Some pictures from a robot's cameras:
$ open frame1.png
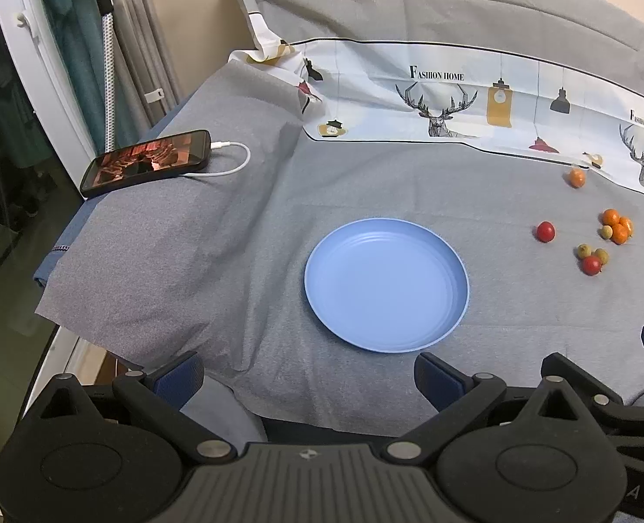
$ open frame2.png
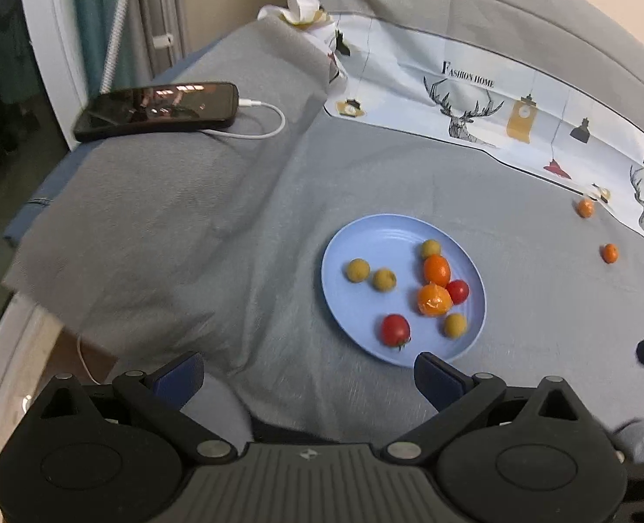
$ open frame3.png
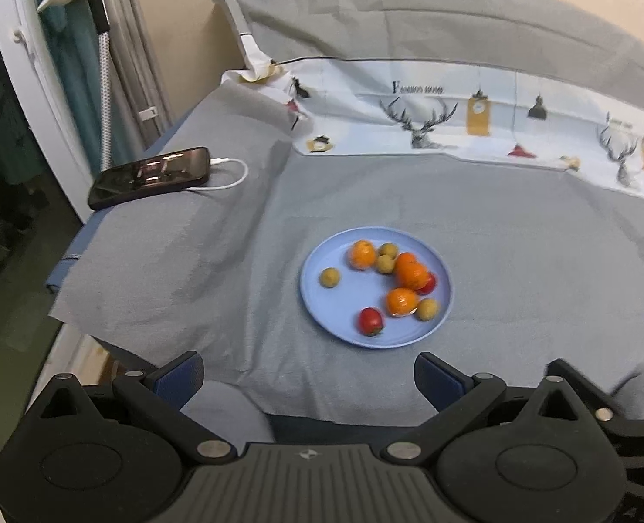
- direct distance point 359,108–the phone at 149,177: 20.8 in
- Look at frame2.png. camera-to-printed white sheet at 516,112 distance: 22.8 in
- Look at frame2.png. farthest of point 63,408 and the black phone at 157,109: the black phone at 157,109
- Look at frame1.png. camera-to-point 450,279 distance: 15.0 in
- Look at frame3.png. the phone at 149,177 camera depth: 13.8 in
